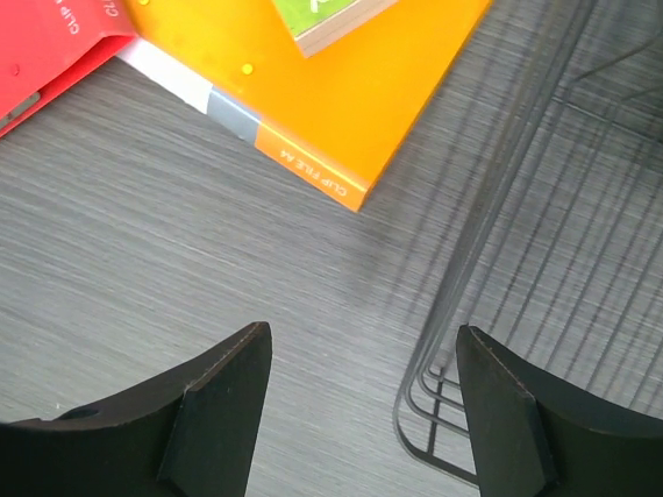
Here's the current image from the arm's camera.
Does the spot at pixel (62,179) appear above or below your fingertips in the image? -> above
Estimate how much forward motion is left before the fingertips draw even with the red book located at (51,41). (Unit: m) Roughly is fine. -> 0.23 metres
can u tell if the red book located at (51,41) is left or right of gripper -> left
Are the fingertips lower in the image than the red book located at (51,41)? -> yes
